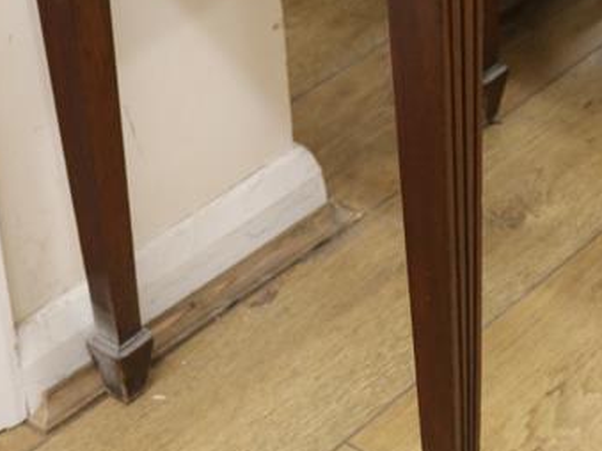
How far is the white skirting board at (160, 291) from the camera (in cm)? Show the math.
Opposite edges: (21, 375), (316, 159)
Actual size ≈ 36.6 cm
Size in pixels = √((316 − 21)² + (375 − 159)²) = 366 px
Focal length ≈ 1790 px
Distance from the camera = focal length × actual size ÷ size in pixels = 1790 × 36.6 ÷ 366 = 179.0 cm
